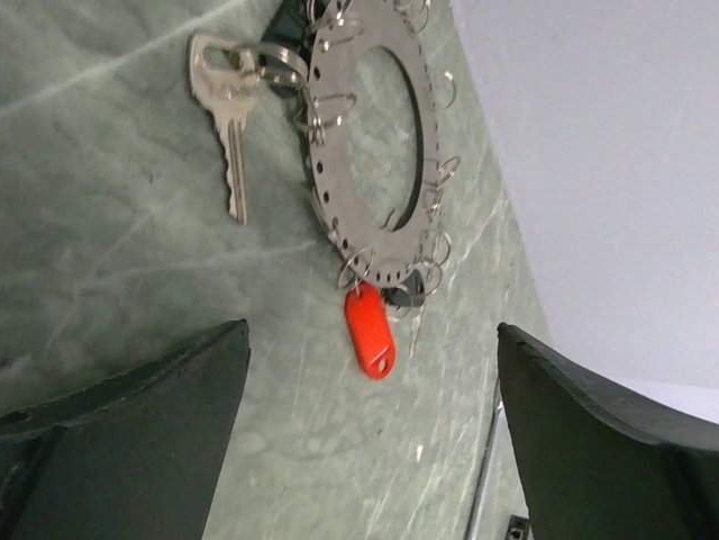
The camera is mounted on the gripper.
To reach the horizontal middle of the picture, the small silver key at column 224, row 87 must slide right.
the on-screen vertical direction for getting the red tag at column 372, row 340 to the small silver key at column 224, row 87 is up
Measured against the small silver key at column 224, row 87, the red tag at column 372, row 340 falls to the right in the image.
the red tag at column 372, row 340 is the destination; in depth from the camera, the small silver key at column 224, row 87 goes farther
